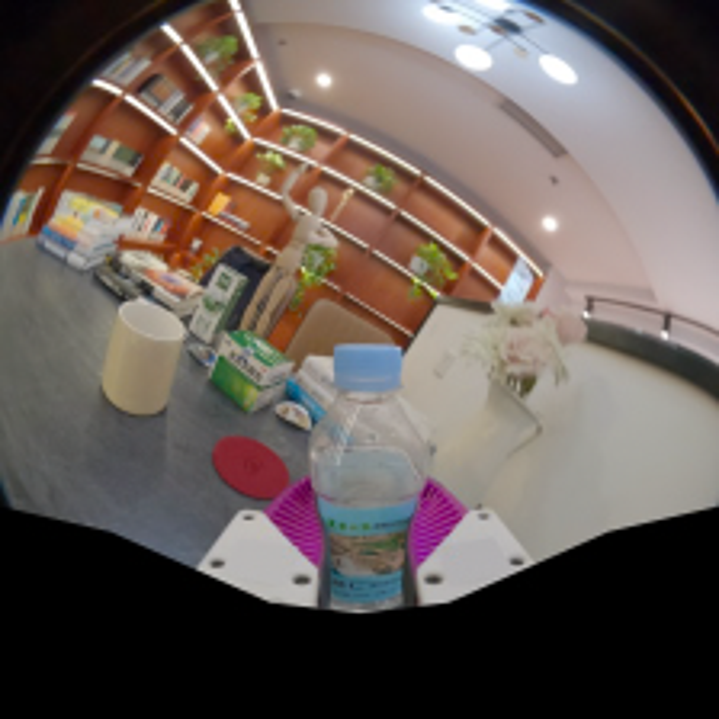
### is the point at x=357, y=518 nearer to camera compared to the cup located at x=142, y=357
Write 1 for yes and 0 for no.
1

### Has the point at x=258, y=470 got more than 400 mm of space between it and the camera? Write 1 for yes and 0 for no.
0

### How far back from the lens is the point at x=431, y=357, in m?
Roughly 1.106 m from the viewpoint.

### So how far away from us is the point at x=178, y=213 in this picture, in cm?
Somewhere near 194.5 cm.

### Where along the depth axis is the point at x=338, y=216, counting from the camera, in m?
The point at x=338, y=216 sits about 2.281 m away.

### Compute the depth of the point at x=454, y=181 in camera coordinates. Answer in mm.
2099 mm.

